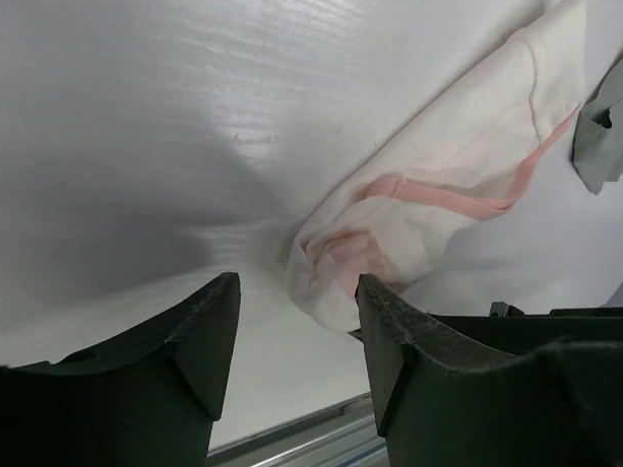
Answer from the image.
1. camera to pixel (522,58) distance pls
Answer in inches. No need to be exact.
7 in
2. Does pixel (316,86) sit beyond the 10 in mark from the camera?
No
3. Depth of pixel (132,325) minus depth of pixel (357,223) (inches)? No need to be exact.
-1 in
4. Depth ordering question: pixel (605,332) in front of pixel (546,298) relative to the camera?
Yes
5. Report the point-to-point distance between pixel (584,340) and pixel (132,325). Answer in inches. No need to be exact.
7 in
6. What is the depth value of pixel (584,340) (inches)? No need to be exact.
6 in
